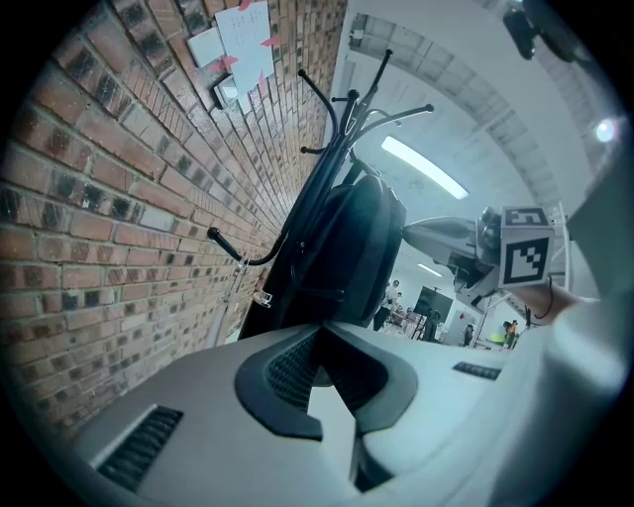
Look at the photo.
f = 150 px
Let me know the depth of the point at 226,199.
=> 577 millimetres
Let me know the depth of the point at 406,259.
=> 4074 millimetres
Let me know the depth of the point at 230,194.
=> 585 millimetres
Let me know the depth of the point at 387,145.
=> 1223 millimetres
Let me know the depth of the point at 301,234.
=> 274 millimetres
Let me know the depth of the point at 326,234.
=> 253 millimetres
